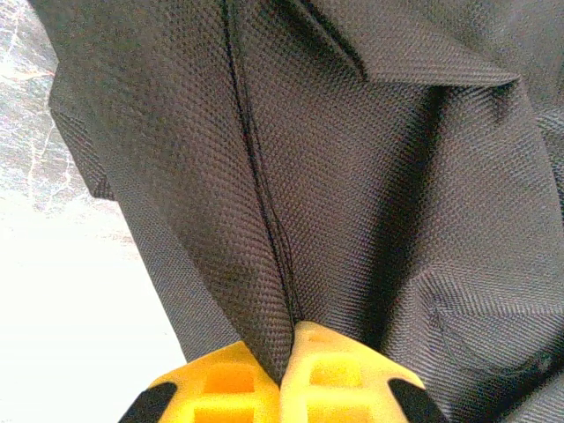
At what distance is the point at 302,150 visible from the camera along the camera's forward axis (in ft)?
0.315

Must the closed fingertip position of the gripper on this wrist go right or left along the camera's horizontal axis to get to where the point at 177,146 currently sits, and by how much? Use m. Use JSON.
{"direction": "left", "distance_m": 0.020}

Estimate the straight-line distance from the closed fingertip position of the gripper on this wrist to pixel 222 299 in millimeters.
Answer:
30

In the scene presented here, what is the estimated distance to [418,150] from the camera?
0.375 ft

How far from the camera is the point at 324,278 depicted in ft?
0.354

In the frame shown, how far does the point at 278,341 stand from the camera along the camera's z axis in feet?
0.253

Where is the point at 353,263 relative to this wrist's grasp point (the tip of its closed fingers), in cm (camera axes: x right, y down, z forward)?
(2.4, -1.8, 2.2)

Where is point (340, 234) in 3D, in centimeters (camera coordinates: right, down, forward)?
(2.0, 0.7, 11.0)

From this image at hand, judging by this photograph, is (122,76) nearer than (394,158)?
Yes

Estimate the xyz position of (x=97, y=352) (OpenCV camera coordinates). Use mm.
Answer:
(-88, 69, 168)

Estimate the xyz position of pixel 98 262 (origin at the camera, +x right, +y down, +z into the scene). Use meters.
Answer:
(-0.079, 0.022, 0.153)

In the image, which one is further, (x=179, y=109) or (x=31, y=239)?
(x=31, y=239)

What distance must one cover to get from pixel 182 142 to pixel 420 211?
0.083 meters

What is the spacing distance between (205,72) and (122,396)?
0.604 feet

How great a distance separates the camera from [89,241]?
0.485ft

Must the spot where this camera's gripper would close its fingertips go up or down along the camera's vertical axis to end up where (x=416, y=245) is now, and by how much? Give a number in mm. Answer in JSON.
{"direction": "up", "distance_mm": 24}

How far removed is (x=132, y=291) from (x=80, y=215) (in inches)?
1.76

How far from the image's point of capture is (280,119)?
90 millimetres

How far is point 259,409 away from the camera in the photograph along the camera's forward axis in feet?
0.183

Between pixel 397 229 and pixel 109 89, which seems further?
pixel 397 229

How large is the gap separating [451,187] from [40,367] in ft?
0.619

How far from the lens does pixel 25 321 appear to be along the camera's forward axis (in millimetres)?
147

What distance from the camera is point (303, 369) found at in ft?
0.221

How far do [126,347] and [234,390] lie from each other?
0.130 metres

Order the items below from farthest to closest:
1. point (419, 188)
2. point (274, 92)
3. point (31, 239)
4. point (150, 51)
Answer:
point (31, 239) > point (419, 188) > point (274, 92) > point (150, 51)

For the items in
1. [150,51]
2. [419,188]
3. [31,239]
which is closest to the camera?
[150,51]

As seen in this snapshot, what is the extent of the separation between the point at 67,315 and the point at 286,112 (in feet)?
0.450
